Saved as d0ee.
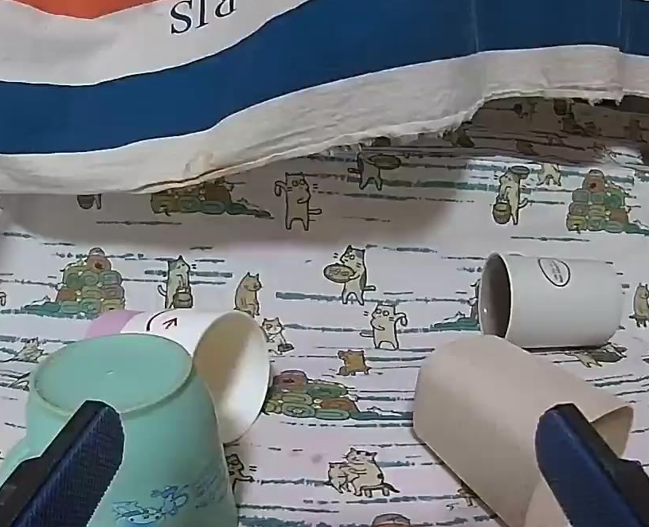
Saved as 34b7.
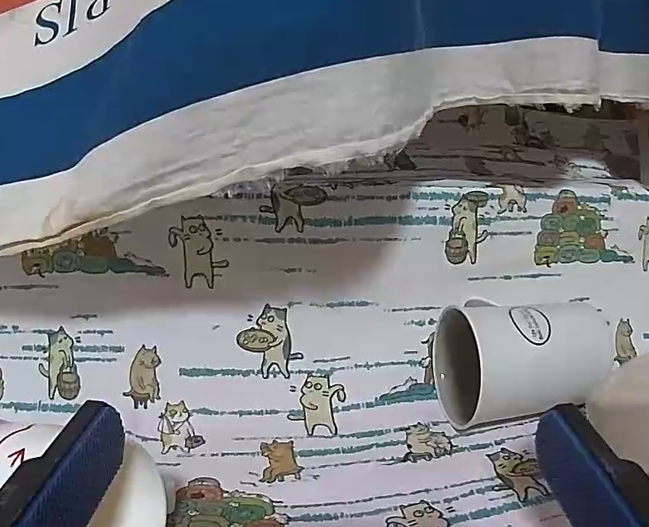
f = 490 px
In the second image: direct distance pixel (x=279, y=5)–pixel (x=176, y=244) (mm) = 181
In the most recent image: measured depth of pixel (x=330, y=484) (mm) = 255
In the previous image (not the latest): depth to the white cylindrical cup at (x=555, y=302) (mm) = 352
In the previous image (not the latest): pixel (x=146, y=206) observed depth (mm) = 424
